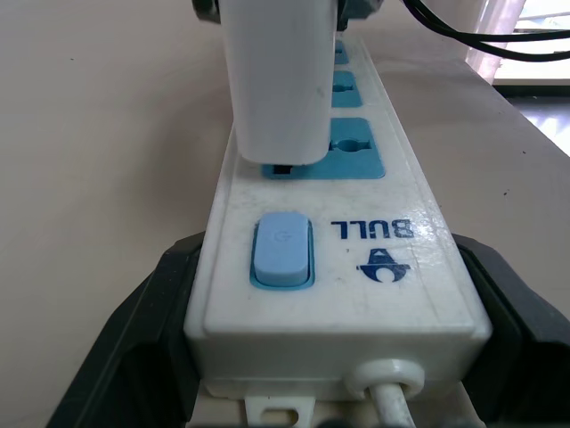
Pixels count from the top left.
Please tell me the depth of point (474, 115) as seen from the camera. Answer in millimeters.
182 mm
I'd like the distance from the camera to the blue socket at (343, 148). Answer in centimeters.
10.3 cm
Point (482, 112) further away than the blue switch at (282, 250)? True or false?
true
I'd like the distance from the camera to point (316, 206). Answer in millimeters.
82 mm
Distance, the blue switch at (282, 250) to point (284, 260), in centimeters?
0.3 cm
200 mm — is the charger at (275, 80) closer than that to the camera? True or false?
true
